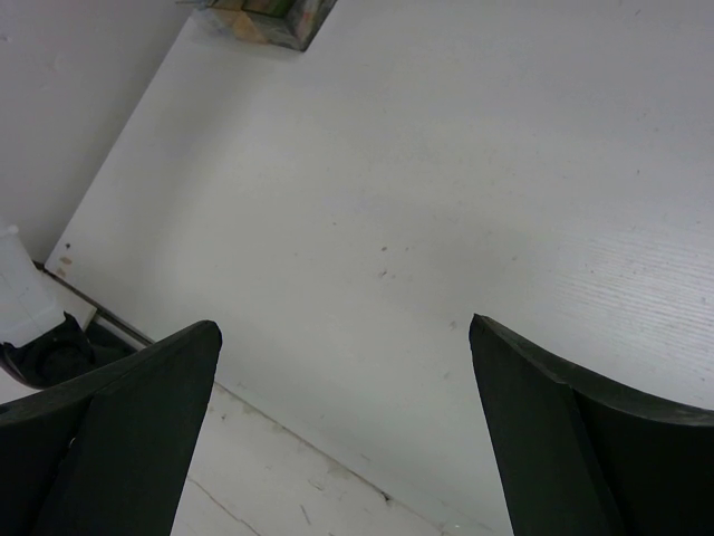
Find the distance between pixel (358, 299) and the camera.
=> Roughly 451 mm.
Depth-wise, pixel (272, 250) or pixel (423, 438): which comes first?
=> Pixel (423, 438).
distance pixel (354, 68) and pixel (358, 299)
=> Roughly 304 mm.
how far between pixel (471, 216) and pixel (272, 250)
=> Roughly 228 mm.
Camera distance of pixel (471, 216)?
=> Roughly 433 mm.
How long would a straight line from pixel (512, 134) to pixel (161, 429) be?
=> Roughly 431 mm.
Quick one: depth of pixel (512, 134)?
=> Roughly 443 mm.
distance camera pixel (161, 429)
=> Roughly 106 mm.
